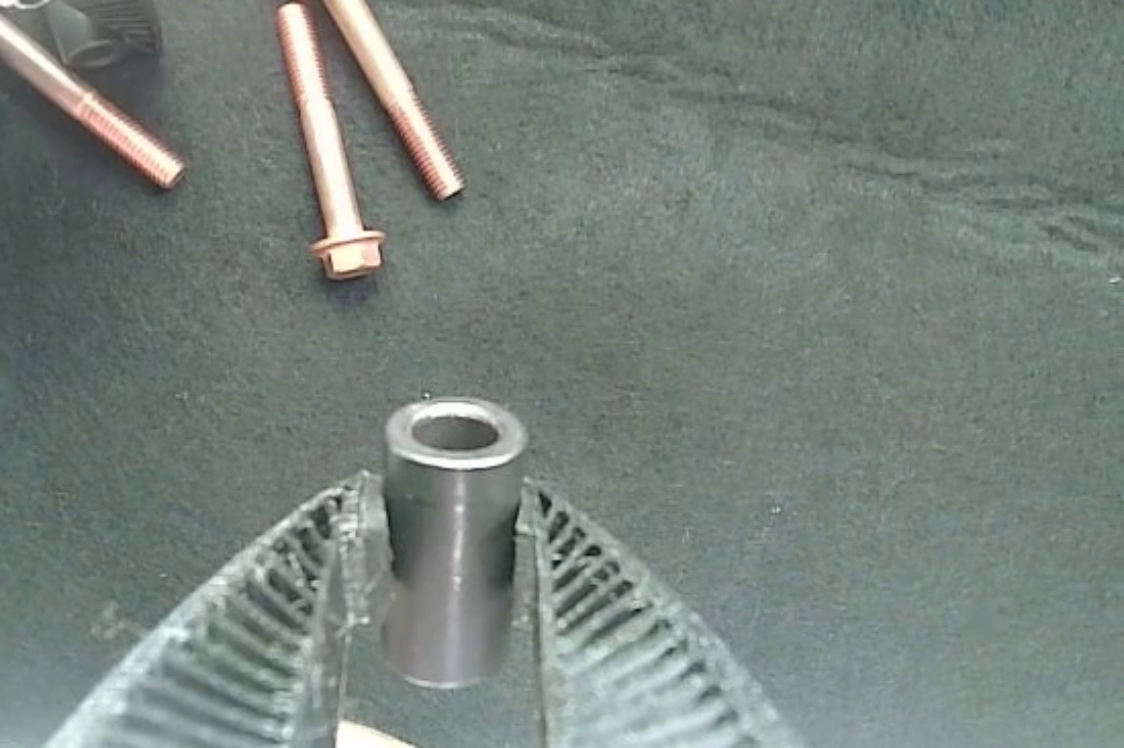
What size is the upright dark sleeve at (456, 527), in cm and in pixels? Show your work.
True size ≈ 4.3 cm
Edges: (456, 397), (456, 687)
Apparent size = 687 − 397 = 290 px
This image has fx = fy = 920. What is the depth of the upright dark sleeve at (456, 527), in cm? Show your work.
Depth = focal length × true size / apparent size = 920 × 4.3 / 290 = 13.6 cm
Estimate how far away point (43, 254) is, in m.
0.256
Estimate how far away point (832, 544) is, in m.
0.276
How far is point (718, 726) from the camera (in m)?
0.088
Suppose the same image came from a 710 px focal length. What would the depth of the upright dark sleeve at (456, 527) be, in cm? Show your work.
Depth = focal length × true size / apparent size = 710 × 4.3 / 290 = 10.5 cm
